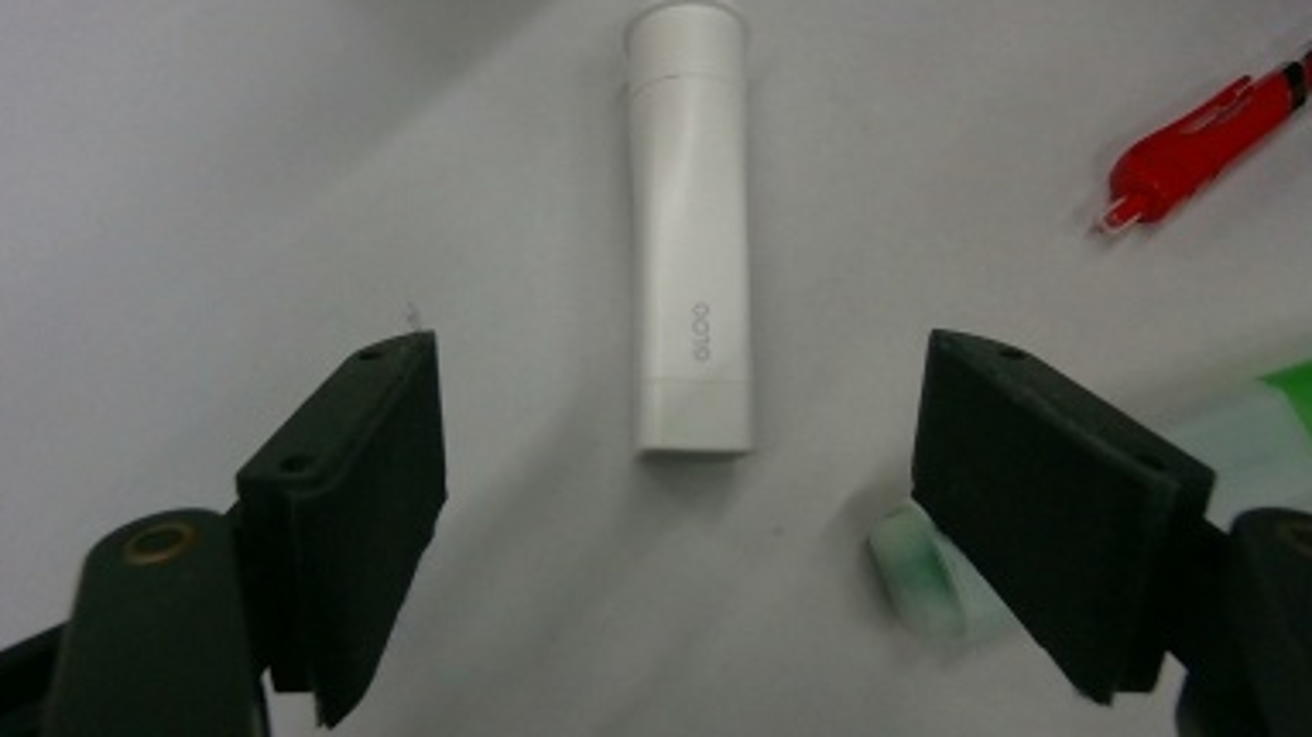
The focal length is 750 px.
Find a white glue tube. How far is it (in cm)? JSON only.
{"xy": [686, 29], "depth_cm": 14.5}
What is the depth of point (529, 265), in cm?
15.3
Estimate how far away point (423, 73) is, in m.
0.17
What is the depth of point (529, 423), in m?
0.14
